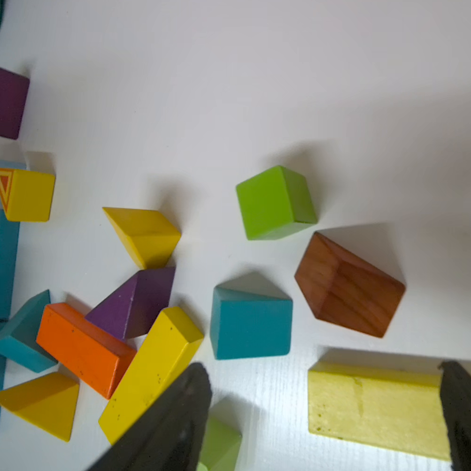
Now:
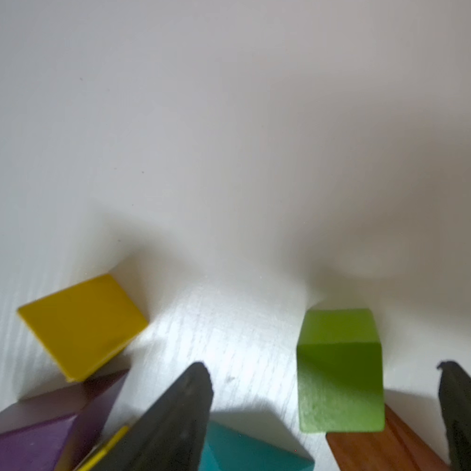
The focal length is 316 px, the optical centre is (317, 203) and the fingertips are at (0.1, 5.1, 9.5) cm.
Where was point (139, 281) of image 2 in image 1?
[174, 211]
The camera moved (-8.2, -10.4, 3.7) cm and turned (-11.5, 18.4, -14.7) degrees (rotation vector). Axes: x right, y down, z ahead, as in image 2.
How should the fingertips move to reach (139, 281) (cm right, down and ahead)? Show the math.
In image 1: (174, 211)
Lens distortion: small
Without the rotation = (174, 211) rotated by (11.5, -18.4, 14.7) degrees = (31, 78)
Disparity in y = 78 - 281 = -203 px
Pixels from centre = 78 - 203 = -125 px
Depth = (focal length * move down - pixels from centre * move ahead) / disparity = (316 * (-10.4) - (-125) * 3.7) / (-203) = (-3286.4 - (-462.5)) / (-203) = -2823.9 / (-203) = 13.9 cm
Right of the camera ≈ -7.9 cm
Down from the camera ≈ 3.2 cm
From the fingertips = (right, down, depth) - fingertips = (-7.9, 3.2, 13.9) - (0.1, 5.1, 9.5) = (-8.0, -1.9, 4.4) cm
Between the fingers? no
